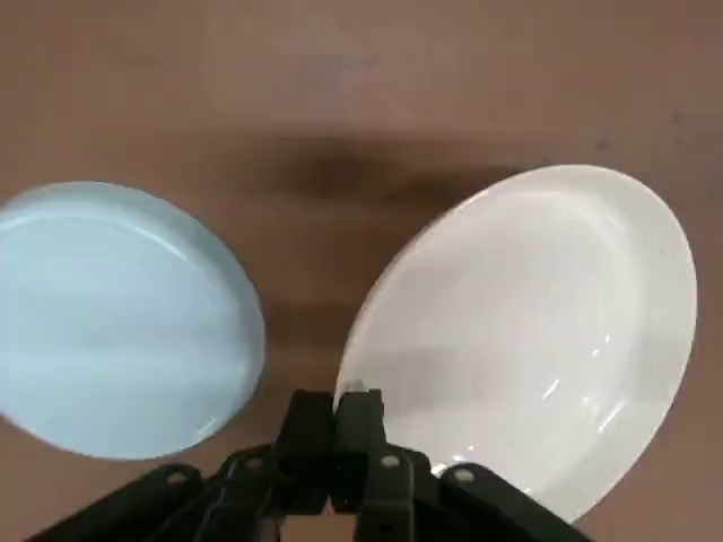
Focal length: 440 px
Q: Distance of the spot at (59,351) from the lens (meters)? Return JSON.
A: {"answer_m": 0.24}
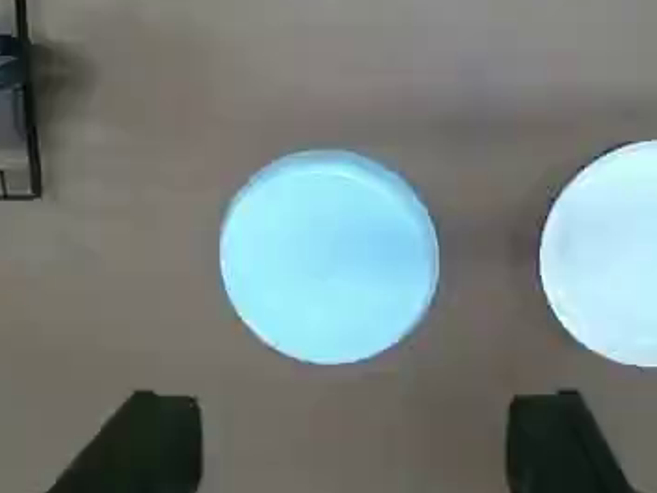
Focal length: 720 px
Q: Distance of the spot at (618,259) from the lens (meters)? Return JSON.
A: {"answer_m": 0.56}
